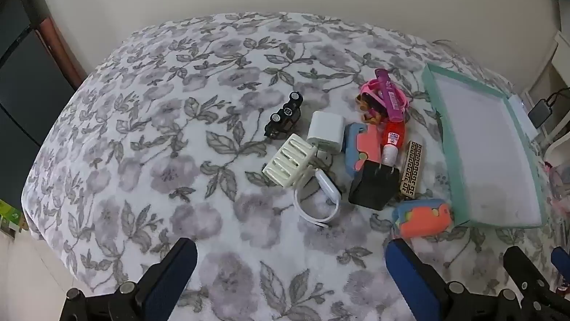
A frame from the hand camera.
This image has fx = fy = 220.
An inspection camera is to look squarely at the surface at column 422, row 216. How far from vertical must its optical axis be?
around 3°
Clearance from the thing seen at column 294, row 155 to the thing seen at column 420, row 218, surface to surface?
around 10.2 cm
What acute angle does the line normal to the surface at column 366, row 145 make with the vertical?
around 4°
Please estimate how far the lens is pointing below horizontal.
around 60°
